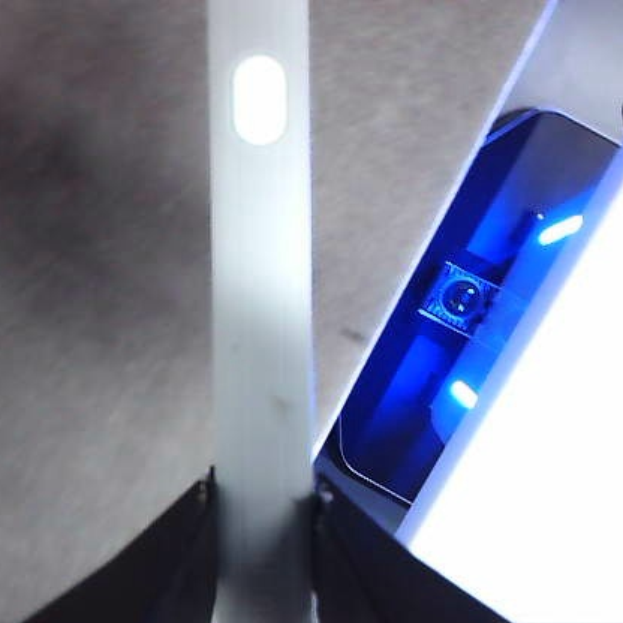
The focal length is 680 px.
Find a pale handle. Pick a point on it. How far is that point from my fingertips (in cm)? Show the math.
Where the fingertips would meet: pixel (269, 523), depth ≈ 12.3 cm
Pale handle: pixel (259, 298), depth ≈ 11.3 cm
Forward = object depth - fingertip depth = 11.3 - 12.3 = -1.0 cm
Right of the fingertips ≈ -0.2 cm
Down from the fingertips ≈ -4.0 cm
Straight-line distance = √(forward² + right² + down²) = √((-1.0)² + (-0.2)² + (-4.0)²) = 4.1 cm
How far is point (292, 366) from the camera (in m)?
0.114
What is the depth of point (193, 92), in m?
0.245
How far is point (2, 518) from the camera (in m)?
0.264
